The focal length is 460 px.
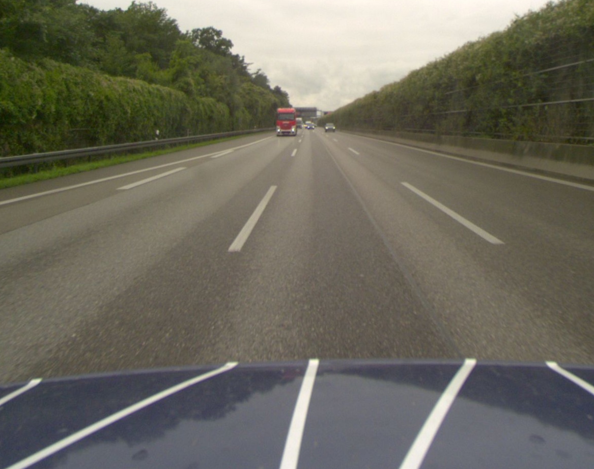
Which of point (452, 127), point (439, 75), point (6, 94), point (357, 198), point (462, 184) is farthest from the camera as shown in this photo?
point (439, 75)

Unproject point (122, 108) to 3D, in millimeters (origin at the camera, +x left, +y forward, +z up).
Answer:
(9665, 25145, 6986)

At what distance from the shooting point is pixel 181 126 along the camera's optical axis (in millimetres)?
38255

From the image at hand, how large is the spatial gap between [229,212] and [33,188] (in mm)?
8170

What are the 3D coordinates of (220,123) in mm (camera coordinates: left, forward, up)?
(9048, 53812, 13178)

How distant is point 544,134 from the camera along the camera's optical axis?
13.4m

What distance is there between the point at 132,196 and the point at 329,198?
4.93 metres

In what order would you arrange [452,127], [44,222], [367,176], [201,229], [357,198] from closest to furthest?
1. [201,229]
2. [44,222]
3. [357,198]
4. [367,176]
5. [452,127]

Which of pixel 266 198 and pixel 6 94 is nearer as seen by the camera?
pixel 266 198

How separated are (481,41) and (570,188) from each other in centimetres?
1118

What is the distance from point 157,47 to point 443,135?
155 ft

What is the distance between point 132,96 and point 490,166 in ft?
67.2

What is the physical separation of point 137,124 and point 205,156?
6.14m

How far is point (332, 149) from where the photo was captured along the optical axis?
28.0 metres

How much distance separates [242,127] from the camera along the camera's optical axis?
66.9 meters

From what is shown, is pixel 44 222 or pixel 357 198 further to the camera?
pixel 357 198

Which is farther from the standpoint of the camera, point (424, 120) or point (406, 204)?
point (424, 120)

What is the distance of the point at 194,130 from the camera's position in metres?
41.8

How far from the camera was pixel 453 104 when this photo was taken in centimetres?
2227

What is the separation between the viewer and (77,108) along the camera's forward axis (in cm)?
1999

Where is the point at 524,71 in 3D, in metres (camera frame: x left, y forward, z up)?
(-7.65, 14.46, 5.36)

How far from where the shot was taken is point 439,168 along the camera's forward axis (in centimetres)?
1560

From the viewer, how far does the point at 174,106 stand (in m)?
35.0
